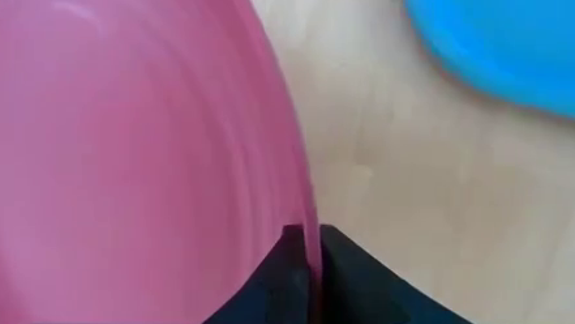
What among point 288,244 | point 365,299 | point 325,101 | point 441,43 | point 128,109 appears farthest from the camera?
point 325,101

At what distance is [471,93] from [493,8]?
40mm

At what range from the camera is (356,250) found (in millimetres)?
92

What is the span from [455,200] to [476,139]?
32 millimetres

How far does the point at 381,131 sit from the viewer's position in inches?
8.69

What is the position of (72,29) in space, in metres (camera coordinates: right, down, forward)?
(-0.070, -0.043, 0.135)

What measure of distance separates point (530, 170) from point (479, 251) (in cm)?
4.6

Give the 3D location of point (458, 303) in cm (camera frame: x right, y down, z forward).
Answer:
(8.6, 7.1, 21.4)

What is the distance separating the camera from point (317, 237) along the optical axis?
0.313ft

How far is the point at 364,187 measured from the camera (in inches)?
8.77

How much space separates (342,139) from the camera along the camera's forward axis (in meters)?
0.225

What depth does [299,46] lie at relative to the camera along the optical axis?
228 millimetres

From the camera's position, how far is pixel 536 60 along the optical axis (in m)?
0.198

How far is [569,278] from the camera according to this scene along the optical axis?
0.663 ft

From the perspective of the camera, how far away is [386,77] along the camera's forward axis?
0.720 feet

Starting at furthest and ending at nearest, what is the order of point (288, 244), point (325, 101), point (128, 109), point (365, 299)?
point (325, 101) > point (128, 109) > point (288, 244) > point (365, 299)

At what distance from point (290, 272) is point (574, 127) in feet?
0.607

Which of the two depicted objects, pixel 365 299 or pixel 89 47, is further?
pixel 89 47

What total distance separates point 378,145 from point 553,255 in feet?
0.318

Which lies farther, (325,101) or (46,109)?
(325,101)

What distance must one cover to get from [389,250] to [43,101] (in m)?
0.172

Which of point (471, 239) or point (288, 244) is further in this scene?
point (471, 239)

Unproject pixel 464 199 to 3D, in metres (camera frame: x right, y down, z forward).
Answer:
(0.088, 0.019, 0.212)
